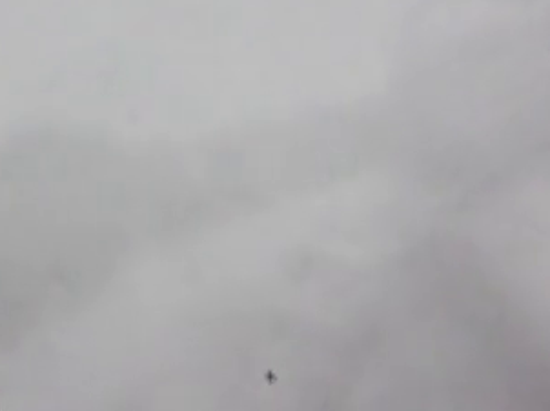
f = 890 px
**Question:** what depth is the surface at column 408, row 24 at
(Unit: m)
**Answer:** 0.429 m, roughly.

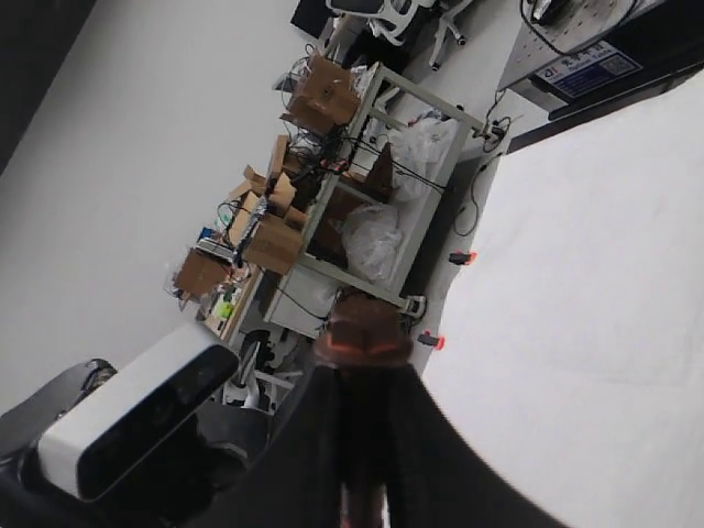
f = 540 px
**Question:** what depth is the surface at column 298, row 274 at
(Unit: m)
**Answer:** 2.930 m, roughly.

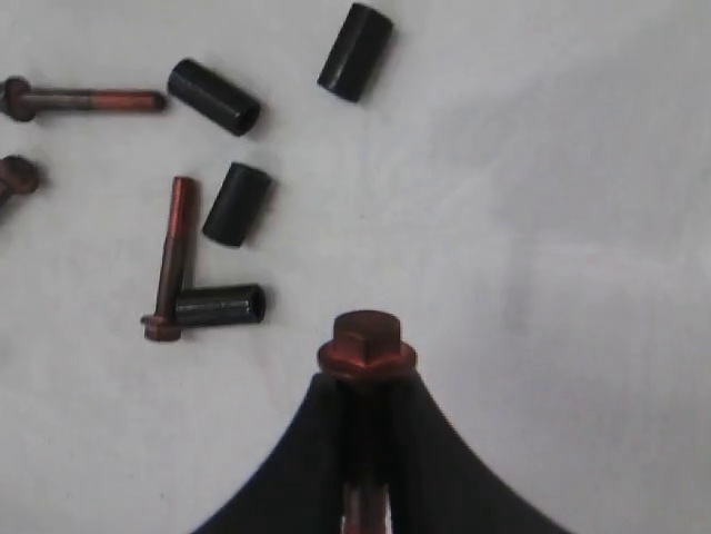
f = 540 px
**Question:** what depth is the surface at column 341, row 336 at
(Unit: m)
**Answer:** 0.103 m, roughly.

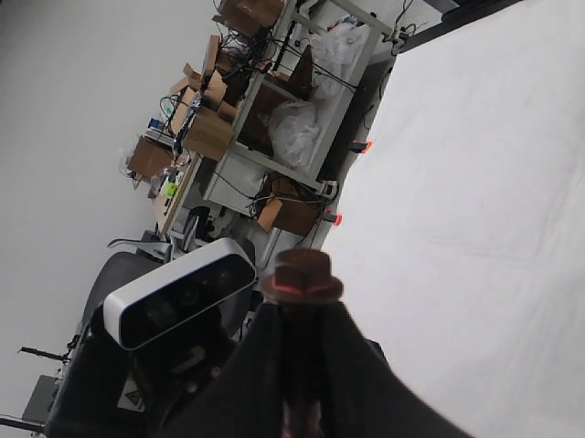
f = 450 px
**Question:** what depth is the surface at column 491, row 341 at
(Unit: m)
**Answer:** 0.381 m, roughly.

